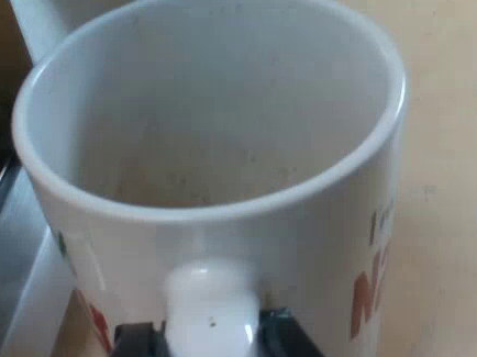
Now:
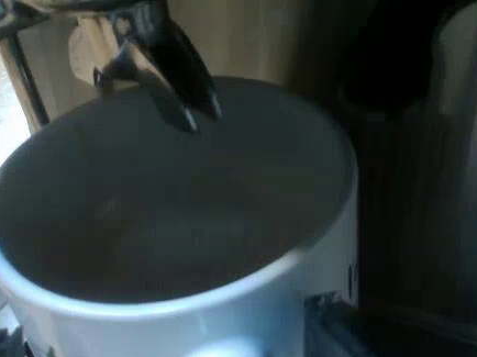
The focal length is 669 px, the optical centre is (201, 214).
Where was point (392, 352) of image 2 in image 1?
on the gripper
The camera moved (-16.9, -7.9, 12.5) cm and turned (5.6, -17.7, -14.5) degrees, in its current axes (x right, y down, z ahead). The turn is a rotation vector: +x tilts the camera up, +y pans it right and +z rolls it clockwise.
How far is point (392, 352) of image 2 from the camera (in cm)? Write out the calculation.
Same point in image 1: it moves with the camera, so can't triangulate
Depth by eye ≈ 9.4 cm
